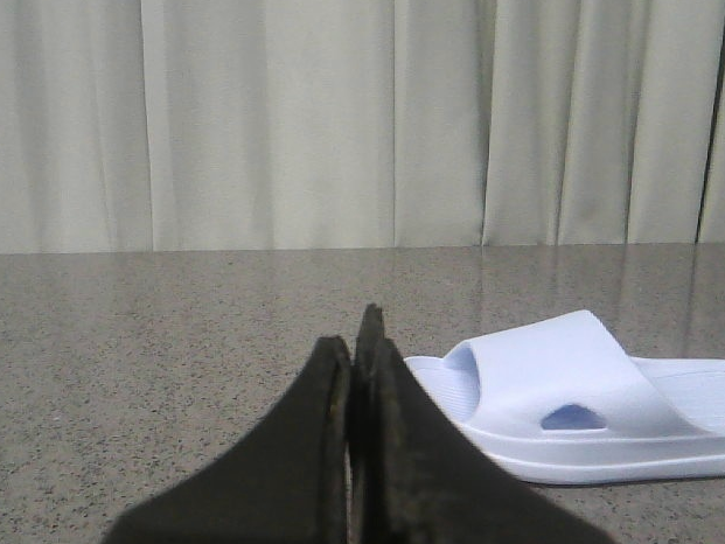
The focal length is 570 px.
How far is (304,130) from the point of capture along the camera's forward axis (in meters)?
0.710

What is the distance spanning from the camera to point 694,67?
710 mm

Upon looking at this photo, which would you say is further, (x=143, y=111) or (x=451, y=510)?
(x=143, y=111)

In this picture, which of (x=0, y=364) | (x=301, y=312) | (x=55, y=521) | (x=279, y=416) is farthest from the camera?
(x=301, y=312)

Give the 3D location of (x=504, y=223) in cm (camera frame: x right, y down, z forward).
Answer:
(18.9, -6.4, 75.7)

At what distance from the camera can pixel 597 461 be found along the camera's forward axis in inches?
11.17

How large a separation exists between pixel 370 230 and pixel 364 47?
228mm

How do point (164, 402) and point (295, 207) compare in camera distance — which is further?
point (295, 207)

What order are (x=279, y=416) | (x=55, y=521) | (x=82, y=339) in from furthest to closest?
(x=82, y=339)
(x=55, y=521)
(x=279, y=416)

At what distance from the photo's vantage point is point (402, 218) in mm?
751

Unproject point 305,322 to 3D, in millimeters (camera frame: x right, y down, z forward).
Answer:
(-50, 44, 499)

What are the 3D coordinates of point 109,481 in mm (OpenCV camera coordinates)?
(-126, 104, 292)

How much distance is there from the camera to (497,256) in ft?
2.364

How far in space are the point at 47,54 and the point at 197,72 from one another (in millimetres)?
173

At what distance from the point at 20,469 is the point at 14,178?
525 millimetres

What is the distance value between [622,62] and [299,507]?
31.16 inches

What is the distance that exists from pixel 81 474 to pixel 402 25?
0.583 metres

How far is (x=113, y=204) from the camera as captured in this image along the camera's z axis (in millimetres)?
727

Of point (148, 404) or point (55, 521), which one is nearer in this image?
point (55, 521)

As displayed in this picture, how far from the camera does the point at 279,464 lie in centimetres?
7.2

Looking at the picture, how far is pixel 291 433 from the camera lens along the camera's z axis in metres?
0.081

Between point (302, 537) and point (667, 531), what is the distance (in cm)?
25.9

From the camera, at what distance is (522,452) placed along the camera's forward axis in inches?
11.24
